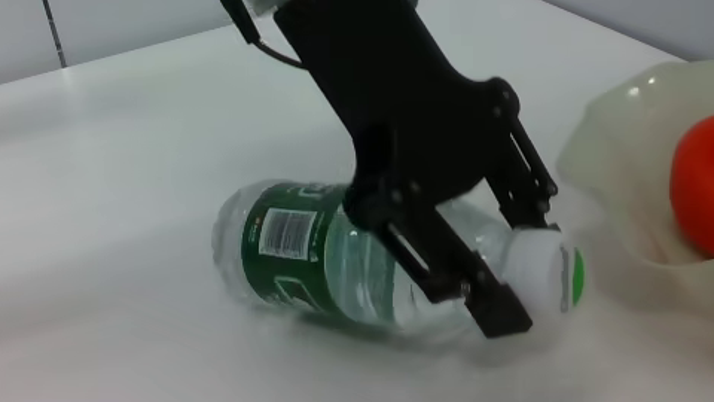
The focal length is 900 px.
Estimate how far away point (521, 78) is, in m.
0.650
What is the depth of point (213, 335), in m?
0.434
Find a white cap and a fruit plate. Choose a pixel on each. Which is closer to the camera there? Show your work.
White cap: at (542, 273), depth ≈ 31.6 cm
Fruit plate: at (618, 154), depth ≈ 45.2 cm
Depths: 31.6 < 45.2
Closer to the camera: white cap
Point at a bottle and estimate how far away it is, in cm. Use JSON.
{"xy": [287, 246], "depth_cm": 39.9}
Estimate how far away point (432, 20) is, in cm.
79.0
